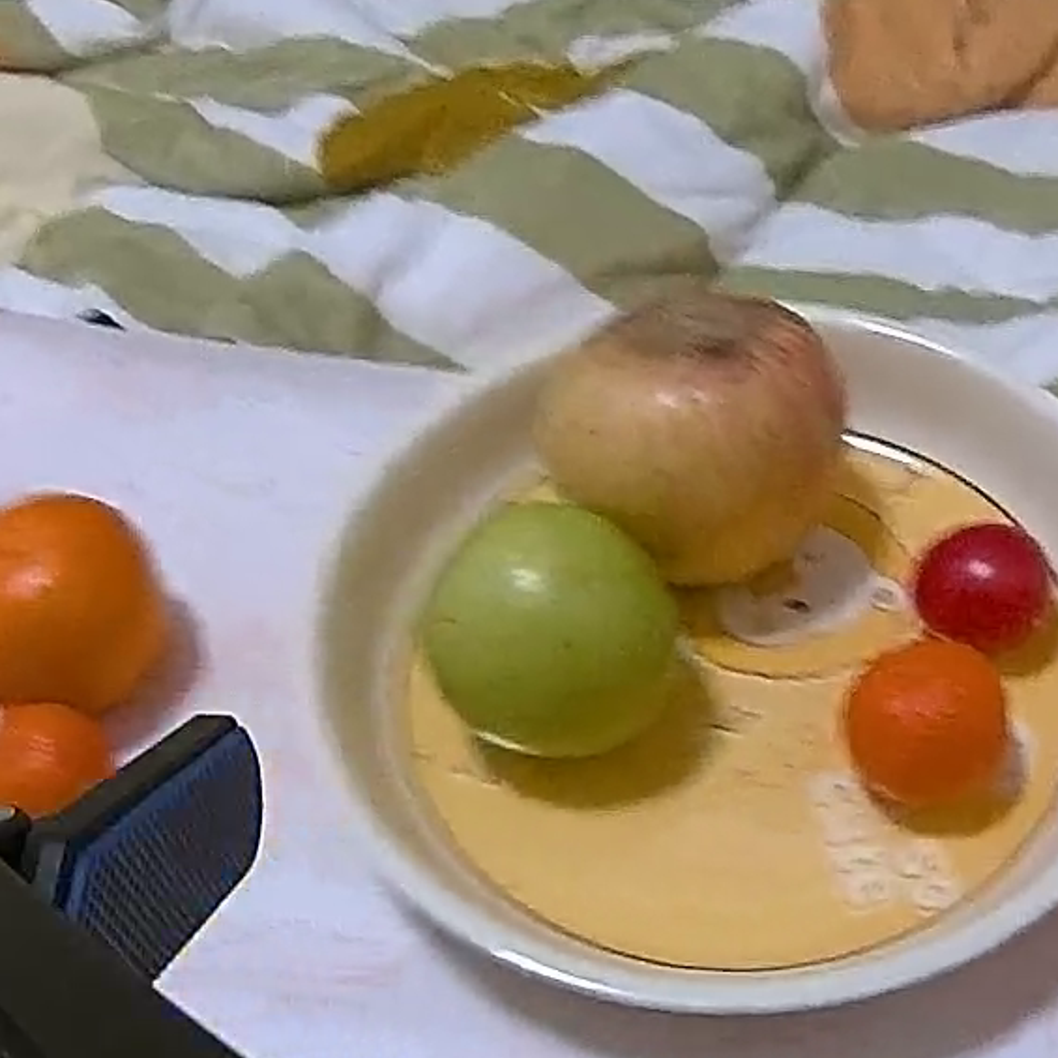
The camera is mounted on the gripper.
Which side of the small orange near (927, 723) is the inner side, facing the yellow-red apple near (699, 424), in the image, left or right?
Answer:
left
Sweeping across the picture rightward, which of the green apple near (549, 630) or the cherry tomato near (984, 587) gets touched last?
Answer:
the cherry tomato
